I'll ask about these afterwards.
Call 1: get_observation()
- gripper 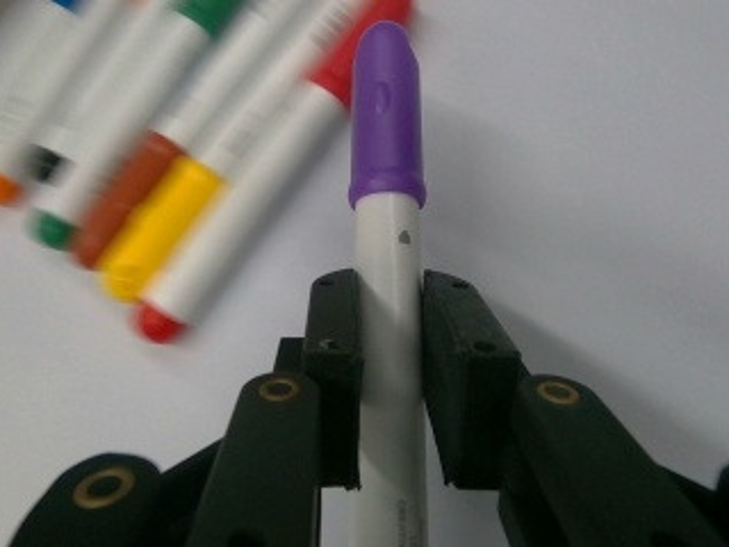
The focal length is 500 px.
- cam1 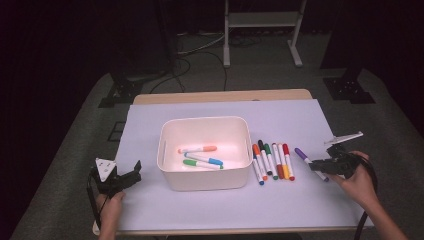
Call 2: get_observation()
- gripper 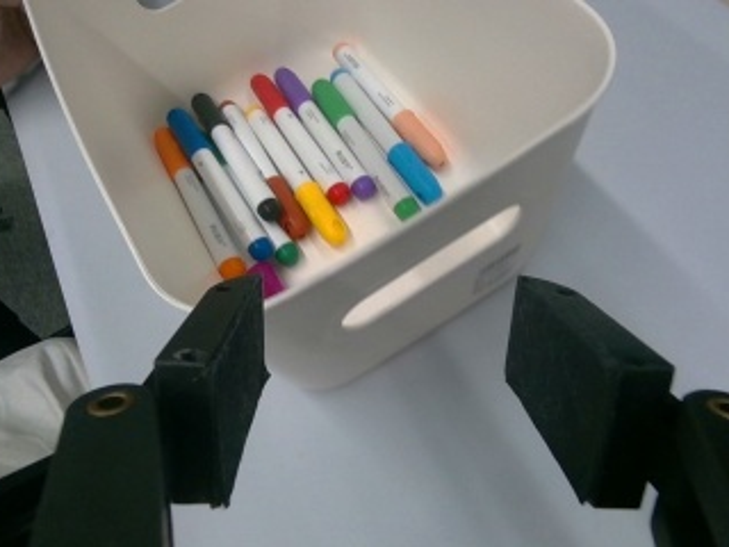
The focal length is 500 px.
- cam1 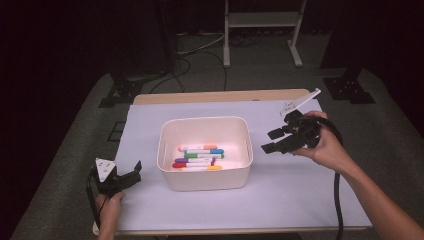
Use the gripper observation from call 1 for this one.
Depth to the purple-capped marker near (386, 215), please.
Depth: 10.2 cm.
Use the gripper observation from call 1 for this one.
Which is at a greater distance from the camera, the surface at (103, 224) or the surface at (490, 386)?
It's the surface at (103, 224).
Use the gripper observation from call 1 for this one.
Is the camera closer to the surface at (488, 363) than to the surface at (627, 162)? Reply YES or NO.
YES
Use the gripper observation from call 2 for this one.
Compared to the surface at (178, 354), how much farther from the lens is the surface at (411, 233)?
About 8.4 cm further away.
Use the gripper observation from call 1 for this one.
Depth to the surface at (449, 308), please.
Somewhere near 8.5 cm.
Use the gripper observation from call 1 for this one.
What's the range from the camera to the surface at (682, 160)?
Roughly 14.9 cm from the viewpoint.
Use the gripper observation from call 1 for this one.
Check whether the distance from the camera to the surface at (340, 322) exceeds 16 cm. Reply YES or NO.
NO
